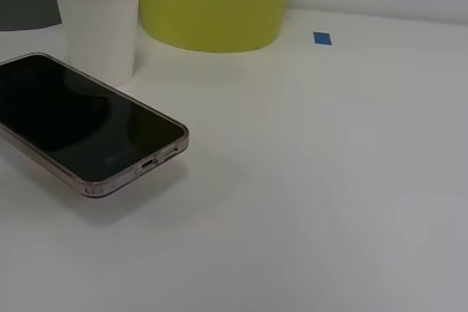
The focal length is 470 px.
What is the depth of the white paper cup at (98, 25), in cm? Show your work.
Real size ≈ 6.1 cm
Endpoints: (62, 23), (137, 29)
Apparent size = √((137 - 62)² + (29 - 23)²) = 75 px
Depth = focal length × real size / apparent size = 470 × 6.1 / 75 = 38.2 cm
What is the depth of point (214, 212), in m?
0.289
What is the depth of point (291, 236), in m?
0.277
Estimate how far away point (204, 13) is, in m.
0.458
